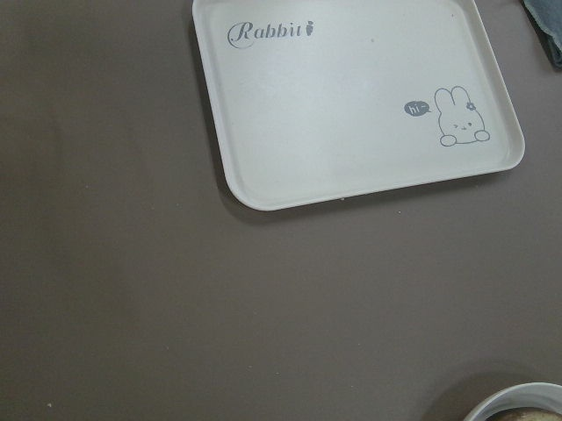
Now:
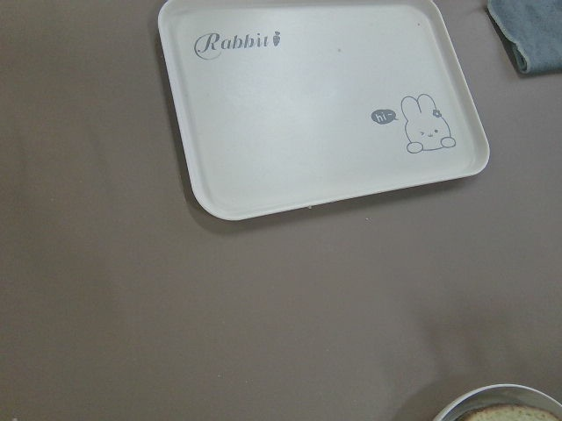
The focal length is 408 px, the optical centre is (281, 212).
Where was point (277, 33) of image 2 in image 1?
[310, 23]
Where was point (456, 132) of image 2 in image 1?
[490, 125]
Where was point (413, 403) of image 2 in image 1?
[445, 399]
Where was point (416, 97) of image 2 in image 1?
[450, 89]
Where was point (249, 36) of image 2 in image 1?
[282, 25]
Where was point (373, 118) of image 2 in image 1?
[406, 110]
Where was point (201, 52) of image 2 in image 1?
[234, 40]
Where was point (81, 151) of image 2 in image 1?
[115, 138]
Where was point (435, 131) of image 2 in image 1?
[469, 124]
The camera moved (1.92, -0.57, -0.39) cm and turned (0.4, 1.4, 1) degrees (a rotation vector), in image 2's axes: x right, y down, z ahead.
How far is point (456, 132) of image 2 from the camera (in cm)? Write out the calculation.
In image 1: (490, 125)
Lens distortion: small
With the camera's turn undone = (490, 125) rotated by (-0.4, -1.4, -1) degrees = (476, 126)
Shift in x = 476 - 456 = 20 px
Pixels from centre = 476 - 281 = 195 px
Depth = (focal length * move right - pixels from centre * move ahead) / shift = (408 * 1.92 - 195 * (-0.39)) / 20 = (783.36 - (-76.05)) / 20 = 859.41 / 20 = 43.0 cm
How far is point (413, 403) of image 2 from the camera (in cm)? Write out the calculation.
In image 1: (445, 399)
Lens distortion: small
With the camera's turn undone = (445, 399) rotated by (-0.4, -1.4, -1) degrees = (437, 398)
Shift in x = 437 - 413 = 24 px
Pixels from centre = 437 - 281 = 156 px
Depth = (focal length * move right - pixels from centre * move ahead) / shift = (408 * 1.92 - 156 * (-0.39)) / 24 = (783.36 - (-60.84)) / 24 = 844.2 / 24 = 35.2 cm
